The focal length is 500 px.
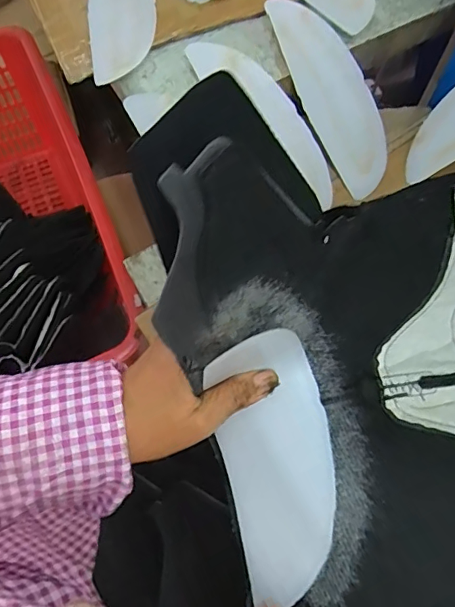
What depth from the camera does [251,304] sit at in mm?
273

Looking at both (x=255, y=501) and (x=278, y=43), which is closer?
(x=255, y=501)

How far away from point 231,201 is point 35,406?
0.17 m

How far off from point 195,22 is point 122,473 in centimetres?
45.1

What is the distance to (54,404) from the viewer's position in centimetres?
29.9

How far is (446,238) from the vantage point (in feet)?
0.97

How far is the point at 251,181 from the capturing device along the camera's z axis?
0.728 ft

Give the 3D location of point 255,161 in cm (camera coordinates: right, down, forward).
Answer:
(1.2, -6.1, 21.7)

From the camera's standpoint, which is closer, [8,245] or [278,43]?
[278,43]

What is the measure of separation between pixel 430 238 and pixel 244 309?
0.384ft

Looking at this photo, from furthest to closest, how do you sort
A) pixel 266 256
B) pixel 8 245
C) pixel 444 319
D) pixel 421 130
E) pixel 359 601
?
pixel 8 245
pixel 421 130
pixel 444 319
pixel 359 601
pixel 266 256

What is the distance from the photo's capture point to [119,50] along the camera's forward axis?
50.3 centimetres

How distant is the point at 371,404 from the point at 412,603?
0.11 metres

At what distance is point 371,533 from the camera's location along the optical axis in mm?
307

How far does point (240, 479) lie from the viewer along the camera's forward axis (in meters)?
0.33

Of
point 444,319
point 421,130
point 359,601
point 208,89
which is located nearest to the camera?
point 208,89

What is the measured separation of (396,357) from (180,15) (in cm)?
42.2

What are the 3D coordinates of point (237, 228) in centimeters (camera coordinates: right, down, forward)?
(0.4, -3.5, 23.4)

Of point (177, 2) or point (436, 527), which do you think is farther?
point (177, 2)

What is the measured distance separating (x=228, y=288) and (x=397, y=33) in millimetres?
439

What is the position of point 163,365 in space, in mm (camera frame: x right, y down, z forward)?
(-38, 37, 300)

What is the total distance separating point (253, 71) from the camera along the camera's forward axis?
483mm

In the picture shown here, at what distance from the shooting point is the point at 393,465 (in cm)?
31.6
